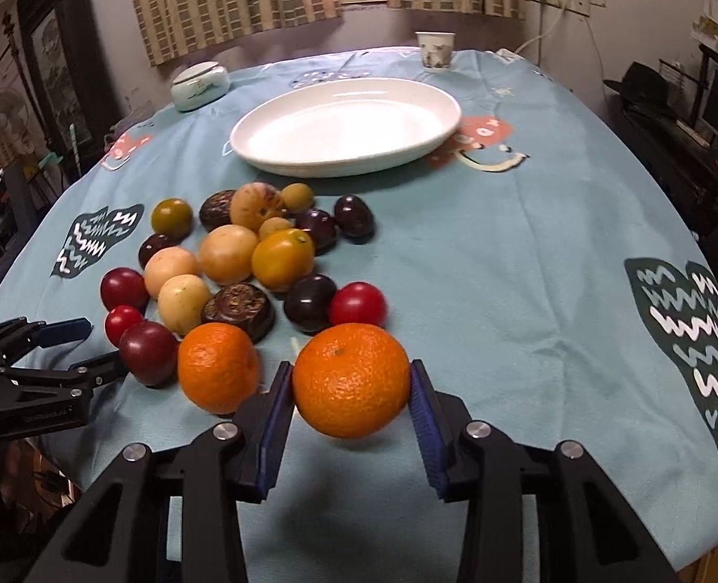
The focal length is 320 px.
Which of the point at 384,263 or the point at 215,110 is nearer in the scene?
the point at 384,263

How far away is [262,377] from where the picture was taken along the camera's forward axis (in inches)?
6.64

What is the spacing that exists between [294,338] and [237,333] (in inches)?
1.58

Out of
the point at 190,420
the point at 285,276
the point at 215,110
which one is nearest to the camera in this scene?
the point at 190,420

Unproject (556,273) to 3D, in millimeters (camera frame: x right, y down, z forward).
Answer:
(129, -11, 182)

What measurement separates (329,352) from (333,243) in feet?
0.441

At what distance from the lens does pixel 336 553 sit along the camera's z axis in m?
0.103

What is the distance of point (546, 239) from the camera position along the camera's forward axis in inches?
8.02

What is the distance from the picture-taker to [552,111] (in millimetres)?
323

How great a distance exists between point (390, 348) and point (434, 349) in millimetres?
65

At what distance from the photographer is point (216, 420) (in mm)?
151

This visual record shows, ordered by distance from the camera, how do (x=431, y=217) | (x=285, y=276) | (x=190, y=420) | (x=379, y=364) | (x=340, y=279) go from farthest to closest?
(x=431, y=217) → (x=340, y=279) → (x=285, y=276) → (x=190, y=420) → (x=379, y=364)

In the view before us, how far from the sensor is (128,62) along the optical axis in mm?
997

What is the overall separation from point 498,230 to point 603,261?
0.278 ft

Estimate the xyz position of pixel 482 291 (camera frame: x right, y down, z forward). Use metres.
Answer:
(0.074, 0.000, 0.184)

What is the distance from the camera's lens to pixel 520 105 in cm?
34.8

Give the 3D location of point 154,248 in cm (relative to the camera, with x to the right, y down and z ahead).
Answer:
(-16.3, -3.4, 21.8)

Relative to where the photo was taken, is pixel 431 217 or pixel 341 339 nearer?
pixel 341 339

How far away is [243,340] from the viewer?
0.150 metres

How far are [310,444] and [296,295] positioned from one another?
0.081 metres

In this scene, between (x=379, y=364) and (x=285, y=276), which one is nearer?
(x=379, y=364)

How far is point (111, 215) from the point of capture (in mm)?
311

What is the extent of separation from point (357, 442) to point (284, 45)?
1.392 metres
